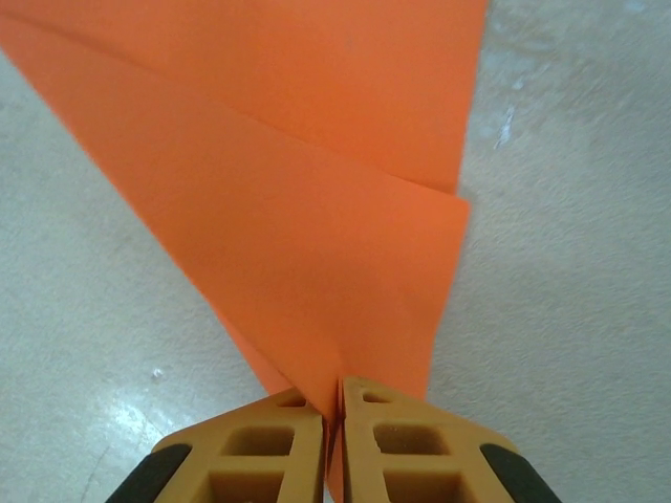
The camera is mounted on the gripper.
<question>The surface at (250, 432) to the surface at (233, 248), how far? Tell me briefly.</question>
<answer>Just about 5.4 centimetres.</answer>
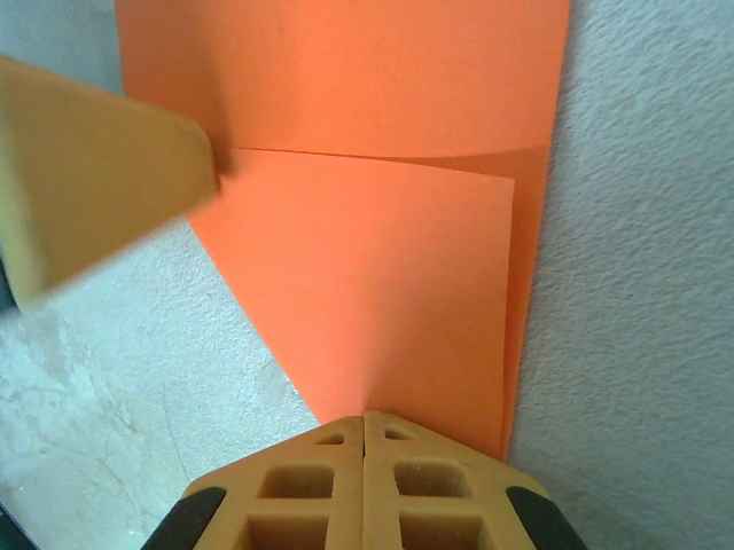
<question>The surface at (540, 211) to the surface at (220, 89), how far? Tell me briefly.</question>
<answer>Just about 6.6 centimetres.</answer>
